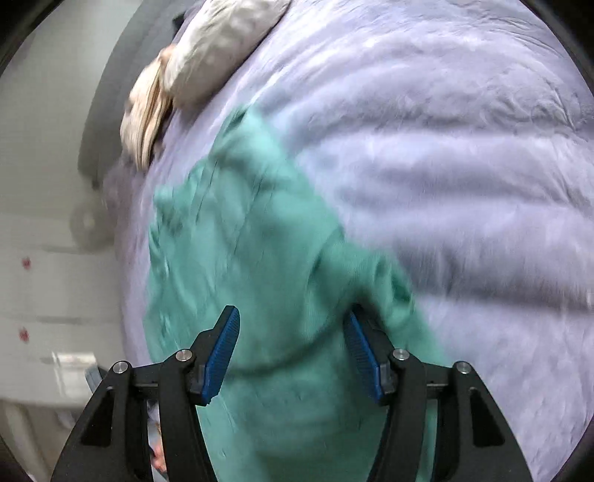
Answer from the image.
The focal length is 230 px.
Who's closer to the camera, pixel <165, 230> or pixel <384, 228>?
pixel <384, 228>

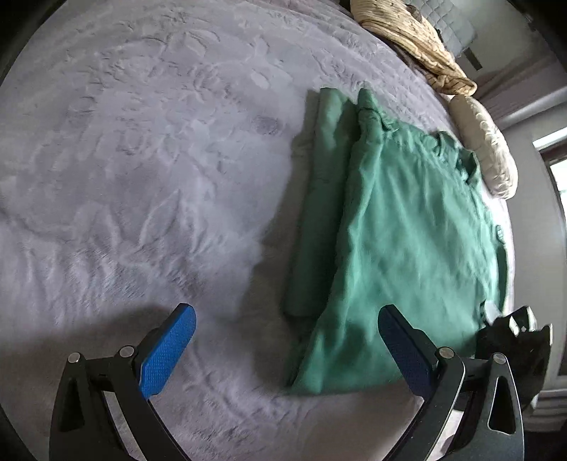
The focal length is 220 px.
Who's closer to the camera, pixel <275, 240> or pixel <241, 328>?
pixel <241, 328>

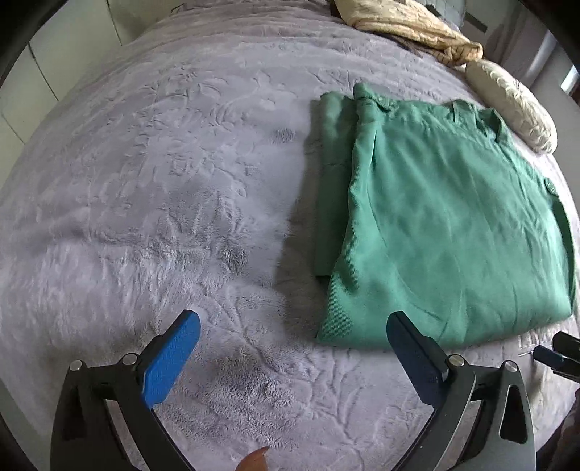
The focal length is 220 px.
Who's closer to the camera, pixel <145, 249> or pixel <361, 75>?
pixel <145, 249>

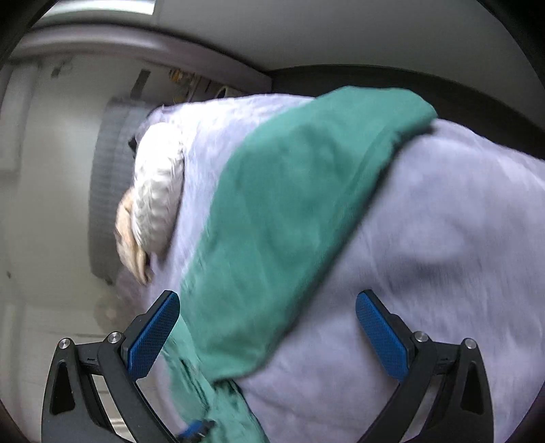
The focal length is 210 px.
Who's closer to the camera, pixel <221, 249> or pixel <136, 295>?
pixel <221, 249>

